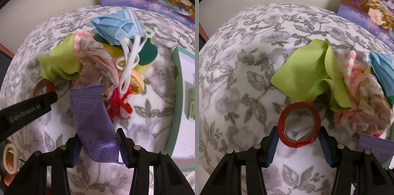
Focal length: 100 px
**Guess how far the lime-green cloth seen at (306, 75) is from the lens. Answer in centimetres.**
16.5

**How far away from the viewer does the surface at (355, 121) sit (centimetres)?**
12.4

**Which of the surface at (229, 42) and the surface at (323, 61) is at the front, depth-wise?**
surface at (323, 61)

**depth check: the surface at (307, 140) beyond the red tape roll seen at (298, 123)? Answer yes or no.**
no

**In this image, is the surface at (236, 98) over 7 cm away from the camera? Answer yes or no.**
yes

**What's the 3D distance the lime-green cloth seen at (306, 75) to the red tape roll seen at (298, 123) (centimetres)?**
8.3

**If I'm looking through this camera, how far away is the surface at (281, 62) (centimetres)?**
17.3

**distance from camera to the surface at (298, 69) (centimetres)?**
16.6

